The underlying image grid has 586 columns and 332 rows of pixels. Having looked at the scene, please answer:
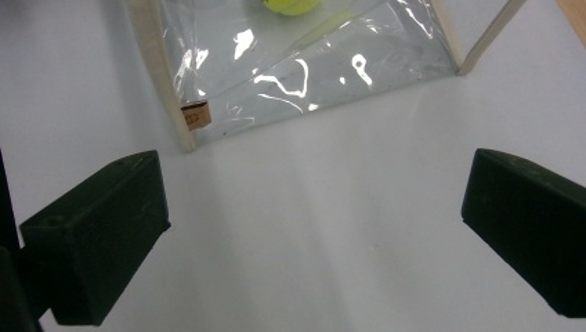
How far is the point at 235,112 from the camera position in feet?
0.818

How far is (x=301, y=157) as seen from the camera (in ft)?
0.804

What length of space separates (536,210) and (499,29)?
0.209 meters

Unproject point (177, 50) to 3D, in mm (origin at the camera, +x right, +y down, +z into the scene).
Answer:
(-99, -99, 257)

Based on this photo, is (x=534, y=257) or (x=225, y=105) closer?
(x=534, y=257)

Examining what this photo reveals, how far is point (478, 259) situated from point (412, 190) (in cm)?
7.3

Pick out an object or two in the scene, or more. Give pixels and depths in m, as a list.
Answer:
- small brown tag [195,116]: 0.204 m

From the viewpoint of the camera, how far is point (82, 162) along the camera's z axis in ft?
0.785

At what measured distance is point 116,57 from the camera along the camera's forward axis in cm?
25.8

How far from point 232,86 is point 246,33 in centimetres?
5.1

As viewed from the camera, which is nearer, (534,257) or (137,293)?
(534,257)

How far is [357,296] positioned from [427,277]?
0.057m

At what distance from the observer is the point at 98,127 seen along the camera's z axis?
0.245 metres

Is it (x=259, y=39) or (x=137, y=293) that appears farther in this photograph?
(x=259, y=39)

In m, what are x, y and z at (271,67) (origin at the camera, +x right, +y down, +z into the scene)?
(-0.018, -0.084, 0.257)

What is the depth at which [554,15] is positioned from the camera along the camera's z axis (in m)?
0.276

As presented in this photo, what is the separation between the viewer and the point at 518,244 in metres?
0.073

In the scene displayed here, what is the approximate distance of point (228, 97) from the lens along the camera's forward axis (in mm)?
251
